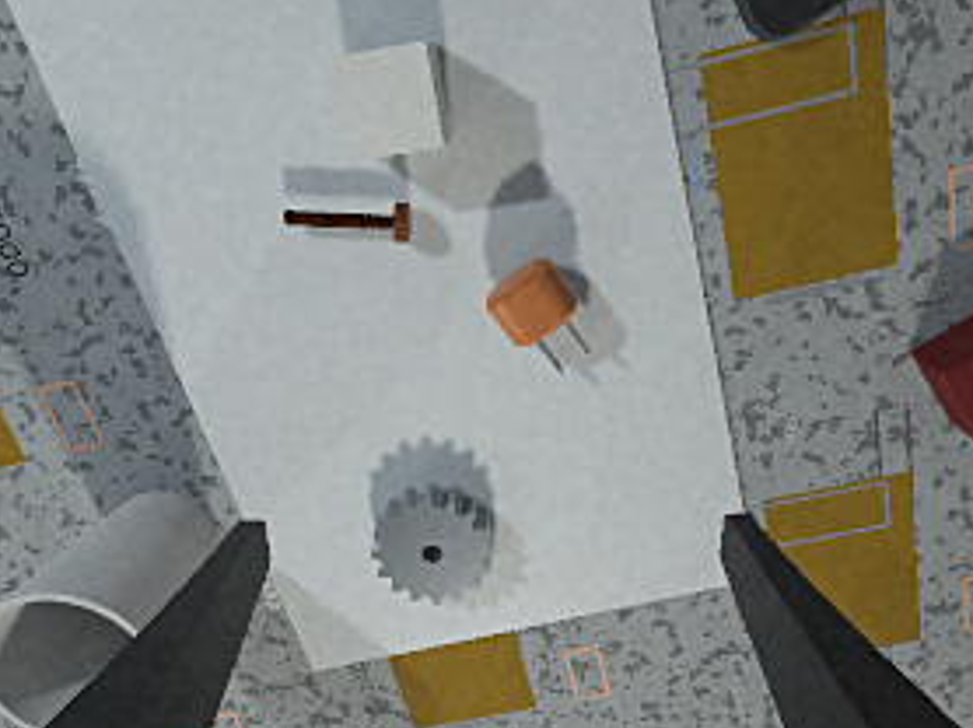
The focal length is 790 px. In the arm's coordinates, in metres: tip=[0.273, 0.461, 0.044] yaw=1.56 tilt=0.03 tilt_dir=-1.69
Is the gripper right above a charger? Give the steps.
Charger: at (533, 306)
Spot straight below the gripper: (504, 336)
Offset right in the image ≈ 0.011 m
Offset up in the image ≈ 0.019 m
Image right, in the arm's axes = (cos(yaw), sin(yaw)) = (cos(1.56), sin(1.56)) = (0.011, 1.000)
Image up, in the arm's axes = (-sin(yaw), cos(yaw)) = (-1.000, 0.011)
Move = offset right × image right + offset up × image up = 0.011 × (0.011, 1.000) + 0.019 × (-1.000, 0.011) = (-0.019, 0.011) m
New position = tip + move = (0.273, 0.461) + (-0.019, 0.011) = (0.254, 0.472) m
Length of the move = √((-0.019)² + 0.011²) = 0.022 m
Lined up (within 0.02 m)? 0.022 ≥ 0.02, so no
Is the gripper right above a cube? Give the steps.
Cube: at (390, 99)
Spot straight below the gripper: (504, 336)
Offset right in the image ≈ -0.035 m
Offset up in the image ≈ 0.090 m
Image right, in the arm's axes = (cos(yaw), sin(yaw)) = (cos(1.56), sin(1.56)) = (0.011, 1.000)
Image up, in the arm's axes = (-sin(yaw), cos(yaw)) = (-1.000, 0.011)
Move = offset right × image right + offset up × image up = -0.035 × (0.011, 1.000) + 0.090 × (-1.000, 0.011) = (-0.090, -0.034) m
New position = tip + move = (0.273, 0.461) + (-0.090, -0.034) = (0.183, 0.427) m
Length of the move = √((-0.090)² + (-0.034)²) = 0.096 m
Lined up (within 0.02 m)? 0.096 ≥ 0.02, so no
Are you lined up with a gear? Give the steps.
Gear: at (432, 544)
Spot straight below the gripper: (504, 336)
Offset right in the image ≈ -0.030 m
Offset up in the image ≈ -0.086 m
Image right, in the arm's axes = (cos(yaw), sin(yaw)) = (cos(1.56), sin(1.56)) = (0.011, 1.000)
Image up, in the arm's axes = (-sin(yaw), cos(yaw)) = (-1.000, 0.011)
Move = offset right × image right + offset up × image up = -0.030 × (0.011, 1.000) + (-0.086) × (-1.000, 0.011) = (0.086, -0.031) m
New position = tip + move = (0.273, 0.461) + (0.086, -0.031) = (0.359, 0.430) m
Length of the move = √(0.086² + (-0.031)²) = 0.091 m
Lined up (within 0.02 m)? 0.091 ≥ 0.02, so no
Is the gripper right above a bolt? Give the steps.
Bolt: at (355, 222)
Spot straight below the gripper: (504, 336)
Offset right in the image ≈ -0.054 m
Offset up in the image ≈ 0.046 m
Image right, in the arm's axes = (cos(yaw), sin(yaw)) = (cos(1.56), sin(1.56)) = (0.011, 1.000)
Image up, in the arm's axes = (-sin(yaw), cos(yaw)) = (-1.000, 0.011)
Move = offset right × image right + offset up × image up = -0.054 × (0.011, 1.000) + 0.046 × (-1.000, 0.011) = (-0.047, -0.053) m
New position = tip + move = (0.273, 0.461) + (-0.047, -0.053) = (0.226, 0.408) m
Length of the move = √((-0.047)² + (-0.053)²) = 0.071 m
Lined up (within 0.02 m)? 0.071 ≥ 0.02, so no
